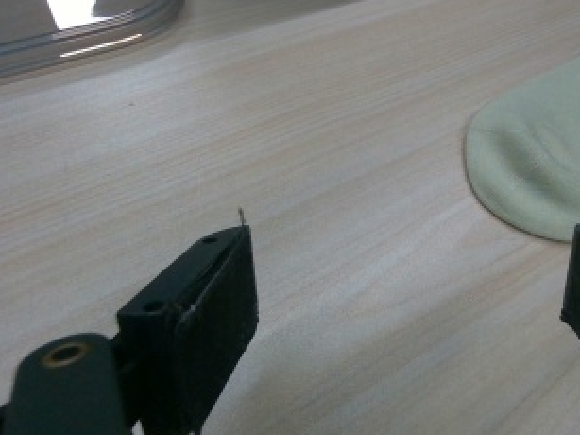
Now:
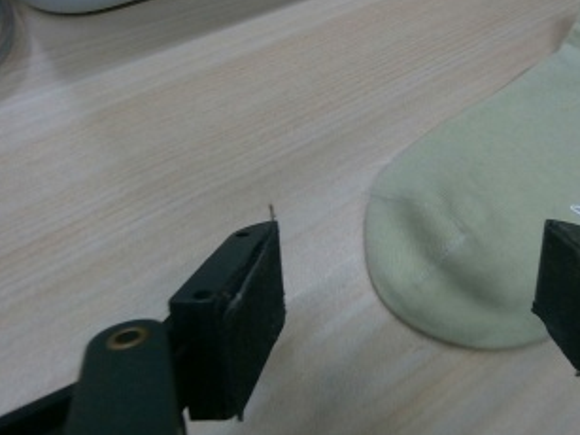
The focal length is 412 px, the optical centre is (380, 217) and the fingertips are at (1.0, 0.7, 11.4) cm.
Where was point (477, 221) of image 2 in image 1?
[554, 148]
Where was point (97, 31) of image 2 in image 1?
[243, 1]
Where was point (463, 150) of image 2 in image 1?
[540, 101]
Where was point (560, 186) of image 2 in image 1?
out of view
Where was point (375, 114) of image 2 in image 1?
[466, 73]
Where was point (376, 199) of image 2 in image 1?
[474, 130]
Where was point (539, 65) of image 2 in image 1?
out of view
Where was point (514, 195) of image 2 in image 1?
out of view
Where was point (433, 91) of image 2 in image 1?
[511, 61]
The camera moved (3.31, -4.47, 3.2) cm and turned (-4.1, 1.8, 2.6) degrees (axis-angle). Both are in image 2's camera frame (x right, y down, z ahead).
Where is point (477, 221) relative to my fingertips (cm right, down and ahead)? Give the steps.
Same point in image 1: (554, 148)
Lens distortion: small
With the camera's turn undone = (554, 148) rotated by (4.1, -1.8, -2.6) degrees = (537, 111)
Disparity in y = 111 - 221 = -110 px
Pixels from centre = 111 - 217 = -106 px
Depth = (focal length · move down - pixels from centre · move ahead) / disparity = (412 · (-4.47) - (-106) · 3.2) / (-110) = (-1841.64 - (-339.2)) / (-110) = -1502.44 / (-110) = 13.7 cm
Right of the camera = (x - centre x) · depth / focal length = (477 - 380) · 13.7 / 412 = 3.2 cm
Down from the camera = (y - centre y) · depth / focal length = (221 - 217) · 13.7 / 412 = 0.1 cm
Offset = (right, down, depth) - fingertips = (3.2, 0.1, 13.7) - (1.0, 0.7, 11.4) = (2.2, -0.6, 2.3) cm
Between the fingers? no
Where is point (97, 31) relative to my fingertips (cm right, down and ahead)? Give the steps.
Same point in image 1: (243, 1)
Lens distortion: small
With the camera's turn undone = (243, 1) rotated by (4.1, -1.8, -2.6) degrees = (212, -34)
Disparity in x = 212 - 97 = 115 px
Pixels from centre = 212 - 380 = -168 px
Depth = (focal length · move right - pixels from centre · move ahead) / disparity = (412 · 3.31 - (-168) · 3.2) / 115 = (1363.72 - (-537.6)) / 115 = 1901.32 / 115 = 16.5 cm
Right of the camera ≈ -11.5 cm
Down from the camera ≈ -7.6 cm
Offset = (right, down, depth) - fingertips = (-11.5, -7.6, 16.5) - (1.0, 0.7, 11.4) = (-12.5, -8.3, 5.1) cm
Between the fingers? no
